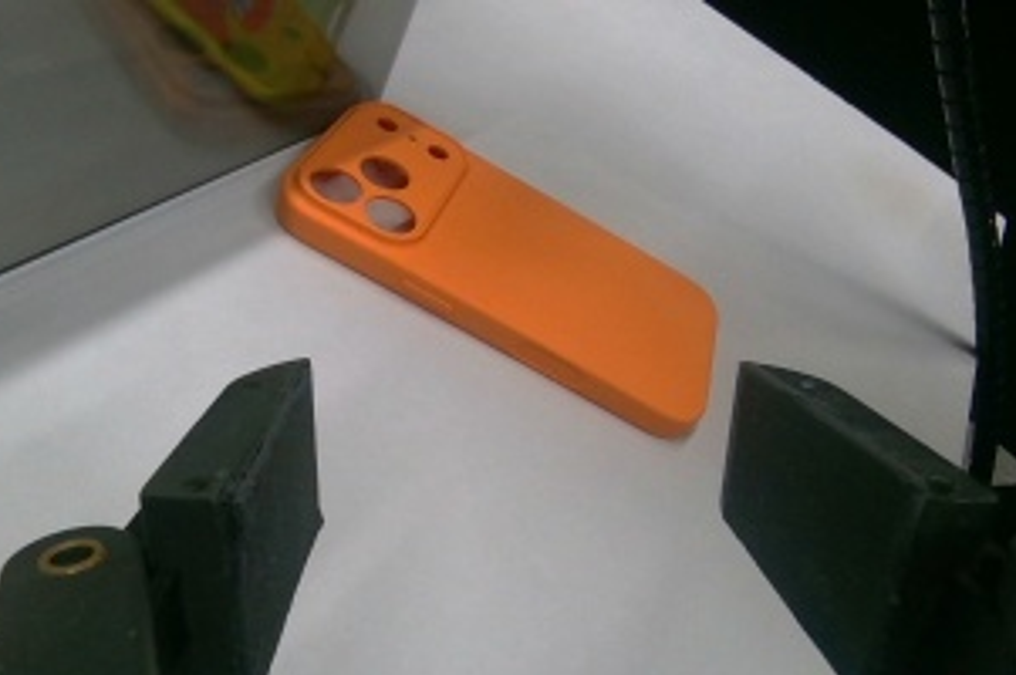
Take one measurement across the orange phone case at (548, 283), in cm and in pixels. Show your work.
Physical size ~ 15.1 cm
Opposite edges: (310, 152), (712, 373)
Apparent size = sqrt((712 - 310)**2 + (373 - 152)**2) = 459 px
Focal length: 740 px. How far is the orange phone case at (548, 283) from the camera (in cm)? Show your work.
Depth = focal length * physical size / apparent size = 740 * 15.1 / 459 = 24.3 cm
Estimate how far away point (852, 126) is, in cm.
45.6
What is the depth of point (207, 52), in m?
0.184
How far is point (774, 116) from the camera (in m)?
0.419
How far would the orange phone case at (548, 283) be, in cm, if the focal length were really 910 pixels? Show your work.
Depth = focal length * physical size / apparent size = 910 * 15.1 / 459 = 29.9 cm
